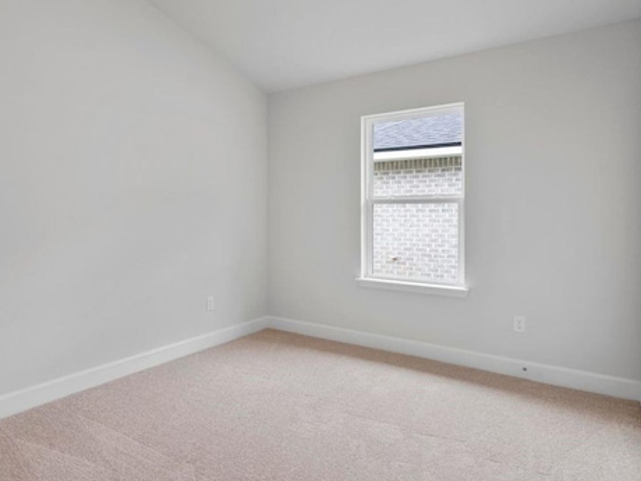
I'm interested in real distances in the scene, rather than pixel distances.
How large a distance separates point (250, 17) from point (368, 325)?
8.82 feet

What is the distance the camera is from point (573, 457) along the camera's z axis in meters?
2.42

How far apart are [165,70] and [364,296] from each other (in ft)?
8.19

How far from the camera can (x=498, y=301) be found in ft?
11.7

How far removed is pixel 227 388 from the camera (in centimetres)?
315

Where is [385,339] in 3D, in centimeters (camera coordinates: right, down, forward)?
(53, 83, 407)

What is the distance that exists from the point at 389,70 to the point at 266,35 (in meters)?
1.06

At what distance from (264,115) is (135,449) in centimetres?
328

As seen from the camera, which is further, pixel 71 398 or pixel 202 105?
pixel 202 105

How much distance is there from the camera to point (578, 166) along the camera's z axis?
10.6 ft

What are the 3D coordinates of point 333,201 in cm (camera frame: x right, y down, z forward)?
(11, -36, 431)

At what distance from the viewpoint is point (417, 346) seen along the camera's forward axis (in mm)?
3913

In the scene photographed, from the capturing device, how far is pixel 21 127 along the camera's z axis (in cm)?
265

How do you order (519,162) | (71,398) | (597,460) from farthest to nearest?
(519,162)
(71,398)
(597,460)

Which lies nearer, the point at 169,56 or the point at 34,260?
the point at 34,260

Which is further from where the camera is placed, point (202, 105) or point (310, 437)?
point (202, 105)

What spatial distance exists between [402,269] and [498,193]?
39.5 inches

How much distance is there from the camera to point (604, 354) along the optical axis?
3.22 meters

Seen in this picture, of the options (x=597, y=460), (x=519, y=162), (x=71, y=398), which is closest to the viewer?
(x=597, y=460)

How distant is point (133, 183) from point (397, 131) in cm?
221

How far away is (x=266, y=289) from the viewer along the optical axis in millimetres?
4750

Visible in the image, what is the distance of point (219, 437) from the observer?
247cm

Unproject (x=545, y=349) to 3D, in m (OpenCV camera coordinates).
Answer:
(1.53, 0.74, 3.41)
